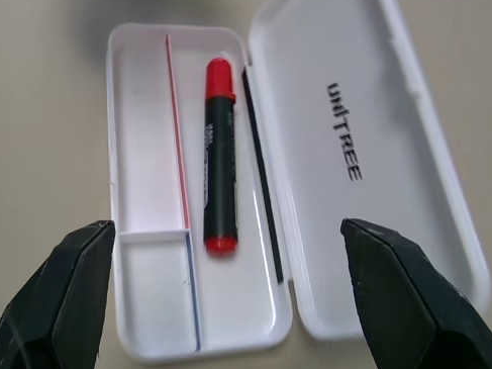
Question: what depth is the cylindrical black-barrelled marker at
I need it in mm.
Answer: 224

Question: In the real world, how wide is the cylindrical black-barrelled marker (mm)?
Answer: 17

